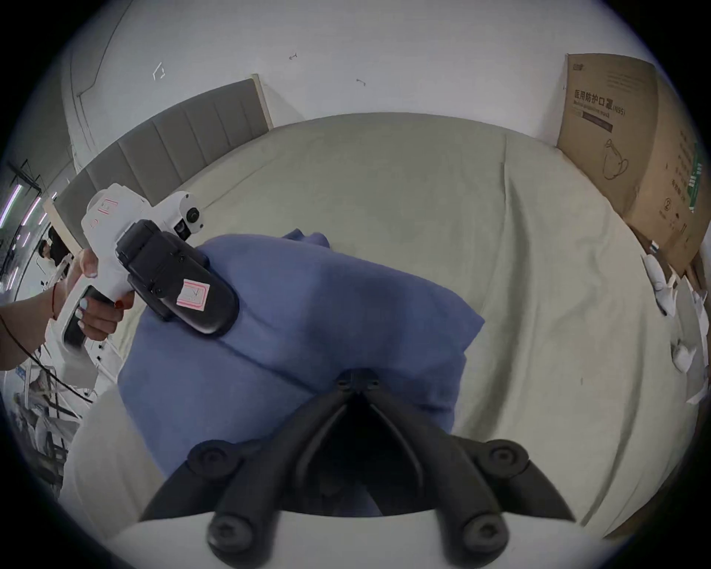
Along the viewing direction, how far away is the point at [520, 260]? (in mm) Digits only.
166

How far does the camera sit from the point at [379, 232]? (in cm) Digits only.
21.3

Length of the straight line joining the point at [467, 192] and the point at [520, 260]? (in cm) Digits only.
13.1

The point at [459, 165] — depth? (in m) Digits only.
0.303

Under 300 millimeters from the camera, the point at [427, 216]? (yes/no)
Yes.

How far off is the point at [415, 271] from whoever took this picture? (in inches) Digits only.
6.9

